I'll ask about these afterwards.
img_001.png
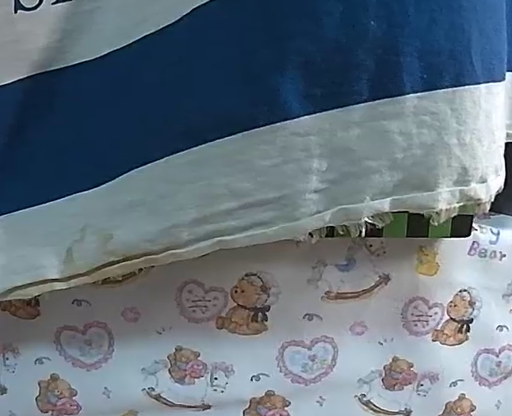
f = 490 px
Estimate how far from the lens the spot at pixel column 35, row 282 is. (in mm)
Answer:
213
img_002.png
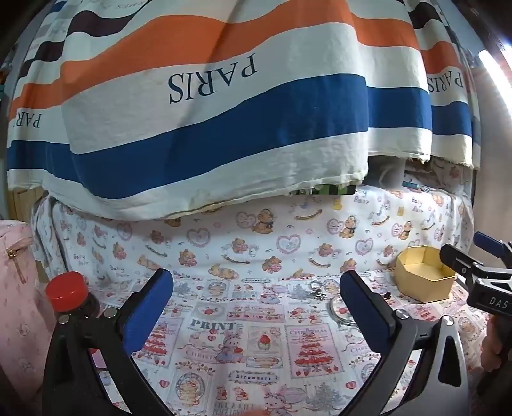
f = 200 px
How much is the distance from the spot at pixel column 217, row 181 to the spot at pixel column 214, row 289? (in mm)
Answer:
163
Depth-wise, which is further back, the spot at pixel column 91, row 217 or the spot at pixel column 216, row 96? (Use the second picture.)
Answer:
spot at pixel column 91, row 217
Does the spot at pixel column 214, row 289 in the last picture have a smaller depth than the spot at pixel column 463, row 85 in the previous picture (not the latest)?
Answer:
no
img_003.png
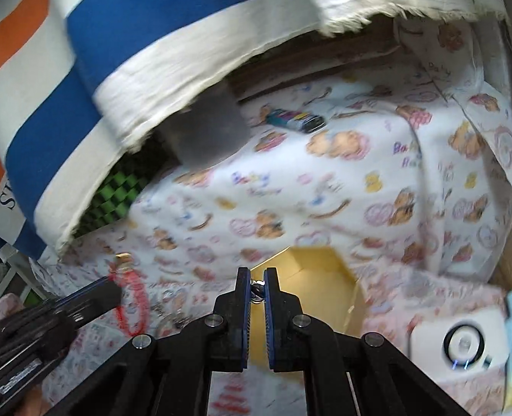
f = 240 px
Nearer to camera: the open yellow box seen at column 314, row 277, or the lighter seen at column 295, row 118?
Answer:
lighter
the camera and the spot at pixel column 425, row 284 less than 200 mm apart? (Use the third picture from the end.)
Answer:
no
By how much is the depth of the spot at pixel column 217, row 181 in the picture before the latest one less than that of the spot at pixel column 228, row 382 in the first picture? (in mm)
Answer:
72
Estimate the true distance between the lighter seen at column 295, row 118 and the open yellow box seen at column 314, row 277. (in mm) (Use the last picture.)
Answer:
160
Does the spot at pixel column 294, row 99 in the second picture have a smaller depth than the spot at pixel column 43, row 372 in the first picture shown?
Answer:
yes
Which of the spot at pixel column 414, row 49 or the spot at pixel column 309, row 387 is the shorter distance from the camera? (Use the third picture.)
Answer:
spot at pixel column 309, row 387
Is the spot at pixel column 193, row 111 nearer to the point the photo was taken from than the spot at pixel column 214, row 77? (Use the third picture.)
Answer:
no
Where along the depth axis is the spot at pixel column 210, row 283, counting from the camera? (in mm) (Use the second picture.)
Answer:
288
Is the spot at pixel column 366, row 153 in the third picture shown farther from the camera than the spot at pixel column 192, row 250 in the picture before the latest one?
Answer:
no
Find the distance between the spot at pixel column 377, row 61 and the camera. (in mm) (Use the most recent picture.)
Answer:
204
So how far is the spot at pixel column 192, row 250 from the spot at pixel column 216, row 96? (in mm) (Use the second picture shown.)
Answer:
221
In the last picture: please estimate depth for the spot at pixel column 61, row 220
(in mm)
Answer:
172
